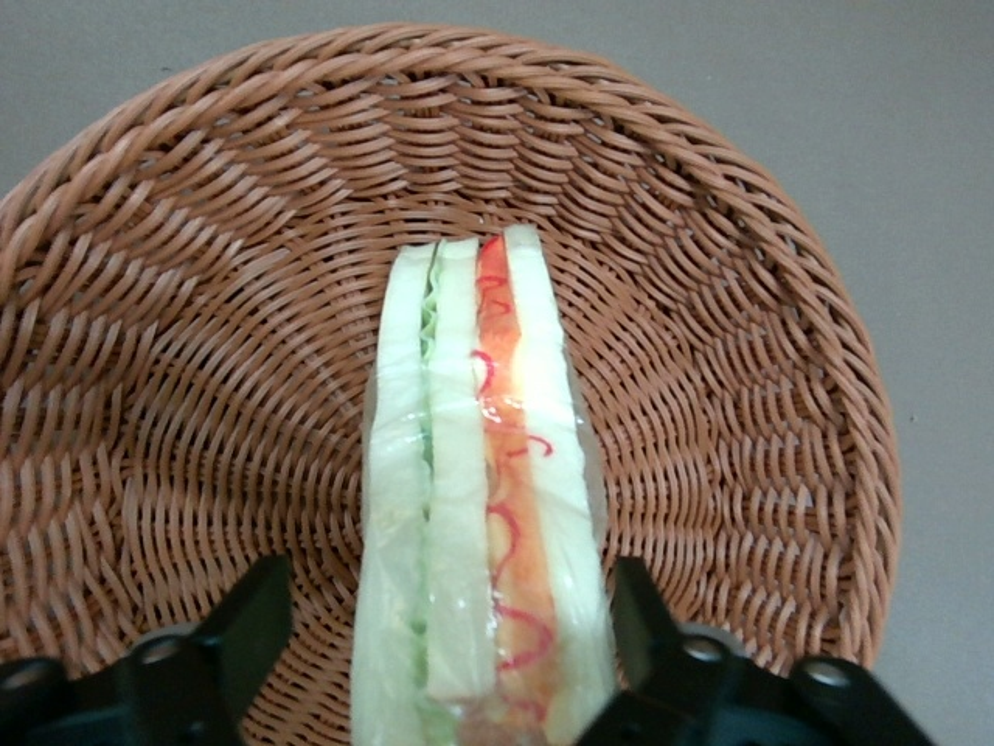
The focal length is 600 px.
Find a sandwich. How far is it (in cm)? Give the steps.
Position in the image: (472, 499)
Edge pixels: (364, 485), (601, 485)
Size in the image = 601 - 364 = 237 px
Physical size ≈ 5.4 cm
Depth = focal length · physical size / size in the image = 600 · 5.4 / 237 = 13.7 cm
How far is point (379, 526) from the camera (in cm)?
12.9
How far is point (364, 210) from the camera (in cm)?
20.6
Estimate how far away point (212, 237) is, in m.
0.193
